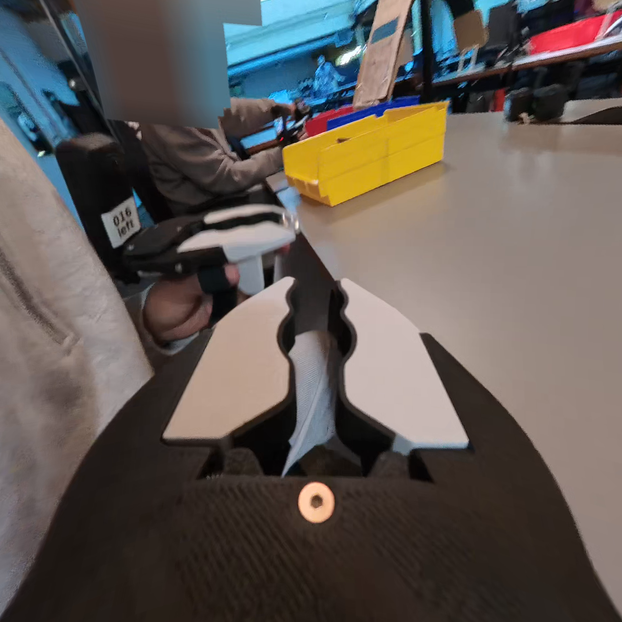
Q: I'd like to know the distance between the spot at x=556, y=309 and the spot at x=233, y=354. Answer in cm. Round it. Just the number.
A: 26
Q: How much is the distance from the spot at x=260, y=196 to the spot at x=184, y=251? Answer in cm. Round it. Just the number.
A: 92
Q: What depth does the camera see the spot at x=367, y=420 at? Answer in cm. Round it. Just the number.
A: 7
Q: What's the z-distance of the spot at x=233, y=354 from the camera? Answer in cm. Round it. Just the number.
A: 9
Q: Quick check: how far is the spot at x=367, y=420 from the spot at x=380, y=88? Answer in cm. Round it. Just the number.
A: 144
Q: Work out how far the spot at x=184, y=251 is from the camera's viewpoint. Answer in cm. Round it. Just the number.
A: 23
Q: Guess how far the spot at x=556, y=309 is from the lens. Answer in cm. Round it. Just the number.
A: 23
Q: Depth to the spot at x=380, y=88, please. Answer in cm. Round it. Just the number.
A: 115
